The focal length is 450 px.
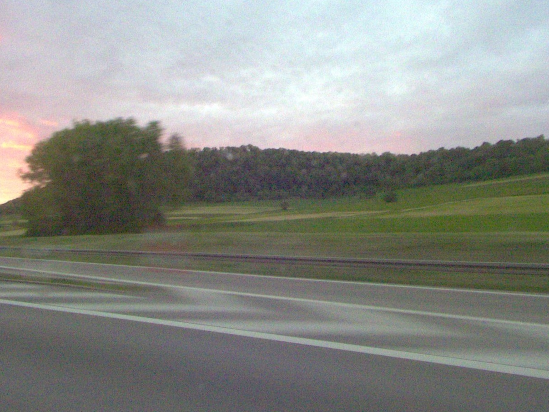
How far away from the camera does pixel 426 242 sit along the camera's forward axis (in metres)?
19.9

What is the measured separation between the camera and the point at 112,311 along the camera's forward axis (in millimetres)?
8690

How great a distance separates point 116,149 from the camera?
67476 mm

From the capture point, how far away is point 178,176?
72545mm

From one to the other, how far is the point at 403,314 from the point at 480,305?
2.41 metres

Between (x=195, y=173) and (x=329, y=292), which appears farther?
(x=195, y=173)

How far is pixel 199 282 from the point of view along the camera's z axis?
47.5 feet

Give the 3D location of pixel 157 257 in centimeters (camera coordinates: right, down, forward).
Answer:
(-296, 126, 1116)

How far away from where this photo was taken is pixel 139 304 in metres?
9.59

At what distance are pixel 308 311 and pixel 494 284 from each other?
32.5 ft

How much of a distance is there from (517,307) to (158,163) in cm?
7028

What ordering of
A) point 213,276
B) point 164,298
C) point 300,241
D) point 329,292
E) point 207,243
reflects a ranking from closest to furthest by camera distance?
point 164,298
point 329,292
point 213,276
point 300,241
point 207,243

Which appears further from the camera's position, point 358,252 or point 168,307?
point 358,252

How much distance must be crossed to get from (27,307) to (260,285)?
6504mm

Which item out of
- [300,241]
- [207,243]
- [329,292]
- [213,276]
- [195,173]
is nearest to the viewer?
[329,292]

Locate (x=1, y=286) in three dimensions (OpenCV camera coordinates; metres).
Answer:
(-8.10, 2.30, 13.04)

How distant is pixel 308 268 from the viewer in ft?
69.1

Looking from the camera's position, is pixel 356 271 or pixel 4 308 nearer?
pixel 4 308

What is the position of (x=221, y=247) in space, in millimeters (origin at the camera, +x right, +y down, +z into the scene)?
(-3265, 2487, 27494)

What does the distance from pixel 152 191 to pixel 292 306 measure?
70.4 meters

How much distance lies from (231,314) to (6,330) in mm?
3693

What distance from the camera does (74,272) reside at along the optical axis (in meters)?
18.1

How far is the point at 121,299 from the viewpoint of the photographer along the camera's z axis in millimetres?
10388
